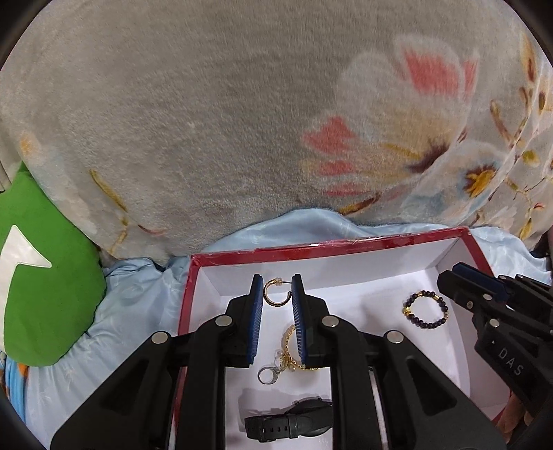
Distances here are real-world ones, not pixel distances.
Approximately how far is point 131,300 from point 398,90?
37.7cm

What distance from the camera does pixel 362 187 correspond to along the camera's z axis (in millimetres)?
213

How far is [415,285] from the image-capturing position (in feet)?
0.79

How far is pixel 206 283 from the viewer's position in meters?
0.21

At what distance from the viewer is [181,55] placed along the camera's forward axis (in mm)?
101

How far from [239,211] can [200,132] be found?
0.11 meters

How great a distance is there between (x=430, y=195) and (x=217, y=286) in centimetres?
29.3

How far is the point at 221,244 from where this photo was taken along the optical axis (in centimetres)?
26.6

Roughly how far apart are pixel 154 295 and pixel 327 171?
259mm

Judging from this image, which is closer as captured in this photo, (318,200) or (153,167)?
(153,167)

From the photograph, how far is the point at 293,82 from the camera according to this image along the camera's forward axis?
12.6 cm

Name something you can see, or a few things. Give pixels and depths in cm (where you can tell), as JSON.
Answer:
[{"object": "green cushion", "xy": [45, 294]}, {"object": "grey flowered blanket", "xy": [242, 121], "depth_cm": 15.3}, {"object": "small silver ring", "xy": [268, 375]}, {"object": "red box", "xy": [346, 248], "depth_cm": 19.7}, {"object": "dark beaded bracelet", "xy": [427, 309]}, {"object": "black watch", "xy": [294, 421]}]

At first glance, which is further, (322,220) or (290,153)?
(322,220)

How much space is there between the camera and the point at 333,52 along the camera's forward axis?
10.5 cm

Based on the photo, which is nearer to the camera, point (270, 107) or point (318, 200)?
point (270, 107)

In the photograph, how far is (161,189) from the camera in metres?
0.20

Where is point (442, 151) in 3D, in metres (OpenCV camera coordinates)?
(0.179, -0.080, 0.167)

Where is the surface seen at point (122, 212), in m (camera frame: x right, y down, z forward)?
(-0.193, -0.016, 0.217)
